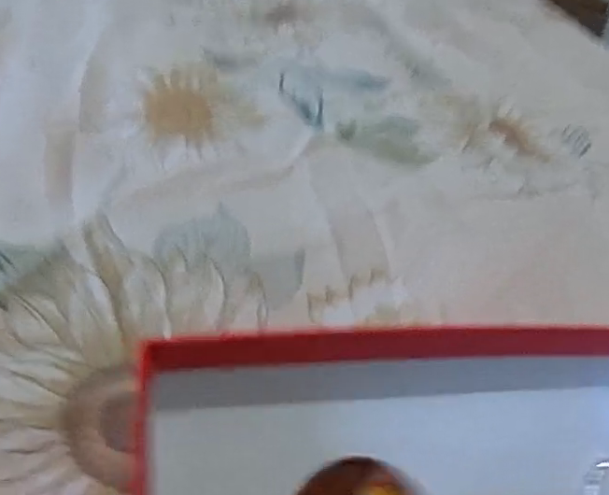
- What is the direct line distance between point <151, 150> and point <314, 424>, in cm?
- 17.4 centimetres
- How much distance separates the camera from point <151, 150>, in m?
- 0.290 metres
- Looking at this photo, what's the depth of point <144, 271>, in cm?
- 22.4 centimetres
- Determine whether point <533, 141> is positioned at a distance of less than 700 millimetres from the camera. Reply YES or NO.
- YES
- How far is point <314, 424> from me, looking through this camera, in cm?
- 18.3 centimetres
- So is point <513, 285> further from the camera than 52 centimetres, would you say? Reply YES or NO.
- NO
